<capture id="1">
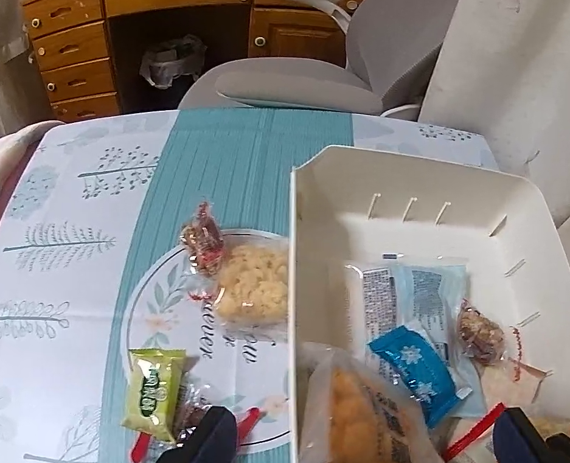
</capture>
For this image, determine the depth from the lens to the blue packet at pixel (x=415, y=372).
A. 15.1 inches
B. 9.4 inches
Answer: B
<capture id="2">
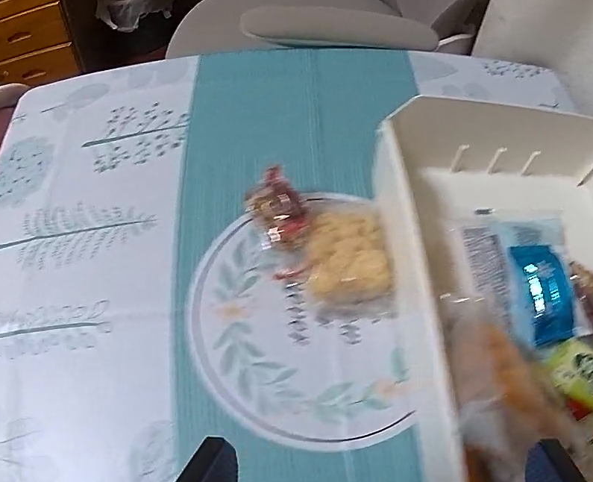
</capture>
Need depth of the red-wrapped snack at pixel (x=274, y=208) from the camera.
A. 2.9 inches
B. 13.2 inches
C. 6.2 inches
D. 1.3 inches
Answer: B
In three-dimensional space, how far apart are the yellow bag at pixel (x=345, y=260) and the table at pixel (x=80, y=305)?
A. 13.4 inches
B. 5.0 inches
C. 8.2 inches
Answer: C
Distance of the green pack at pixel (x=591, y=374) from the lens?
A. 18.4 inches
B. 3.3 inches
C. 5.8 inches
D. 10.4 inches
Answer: D
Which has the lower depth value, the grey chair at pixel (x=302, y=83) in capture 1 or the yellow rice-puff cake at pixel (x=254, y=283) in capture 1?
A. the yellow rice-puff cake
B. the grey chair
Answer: A
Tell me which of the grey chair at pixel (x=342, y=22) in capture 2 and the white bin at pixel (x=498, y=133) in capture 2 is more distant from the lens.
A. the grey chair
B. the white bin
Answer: A
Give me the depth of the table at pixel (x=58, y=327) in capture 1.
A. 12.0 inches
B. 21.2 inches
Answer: A
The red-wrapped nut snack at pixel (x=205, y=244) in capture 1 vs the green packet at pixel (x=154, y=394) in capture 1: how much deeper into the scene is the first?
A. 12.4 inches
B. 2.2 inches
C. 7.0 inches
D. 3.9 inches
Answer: B
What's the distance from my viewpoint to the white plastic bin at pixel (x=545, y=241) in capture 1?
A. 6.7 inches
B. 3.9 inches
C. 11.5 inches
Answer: C
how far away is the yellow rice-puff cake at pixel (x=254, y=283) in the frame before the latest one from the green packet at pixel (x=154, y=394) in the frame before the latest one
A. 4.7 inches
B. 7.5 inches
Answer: A
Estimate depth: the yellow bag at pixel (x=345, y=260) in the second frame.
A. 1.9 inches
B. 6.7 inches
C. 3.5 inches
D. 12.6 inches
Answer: D
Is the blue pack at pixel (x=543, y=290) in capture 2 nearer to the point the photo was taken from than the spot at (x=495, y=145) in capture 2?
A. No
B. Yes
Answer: B
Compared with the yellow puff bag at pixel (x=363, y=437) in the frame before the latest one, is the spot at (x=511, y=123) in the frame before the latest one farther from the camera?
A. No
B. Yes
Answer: B
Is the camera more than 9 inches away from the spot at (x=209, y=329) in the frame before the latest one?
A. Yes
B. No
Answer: A
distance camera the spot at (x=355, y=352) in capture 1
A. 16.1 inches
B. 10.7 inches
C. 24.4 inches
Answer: B
